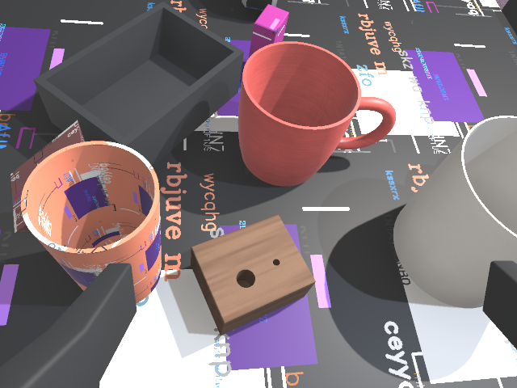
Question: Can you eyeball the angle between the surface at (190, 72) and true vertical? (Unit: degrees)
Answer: 90

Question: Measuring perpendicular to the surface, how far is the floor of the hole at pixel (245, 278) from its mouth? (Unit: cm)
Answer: 2

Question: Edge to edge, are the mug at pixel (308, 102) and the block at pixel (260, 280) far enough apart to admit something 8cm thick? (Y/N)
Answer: N.

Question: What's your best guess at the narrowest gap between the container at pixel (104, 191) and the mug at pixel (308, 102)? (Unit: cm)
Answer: 9

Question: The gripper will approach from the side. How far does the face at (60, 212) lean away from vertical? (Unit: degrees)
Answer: 2

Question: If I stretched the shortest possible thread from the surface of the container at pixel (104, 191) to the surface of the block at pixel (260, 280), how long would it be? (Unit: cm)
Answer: 2

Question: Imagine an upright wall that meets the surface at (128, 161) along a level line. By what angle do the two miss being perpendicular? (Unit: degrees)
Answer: 88

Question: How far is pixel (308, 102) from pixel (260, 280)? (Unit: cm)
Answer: 16

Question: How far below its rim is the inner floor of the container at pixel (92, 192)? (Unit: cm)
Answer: 10

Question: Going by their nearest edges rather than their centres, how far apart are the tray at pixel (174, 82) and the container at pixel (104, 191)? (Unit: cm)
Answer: 4

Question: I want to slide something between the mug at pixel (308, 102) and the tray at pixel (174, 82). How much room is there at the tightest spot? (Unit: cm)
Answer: 3

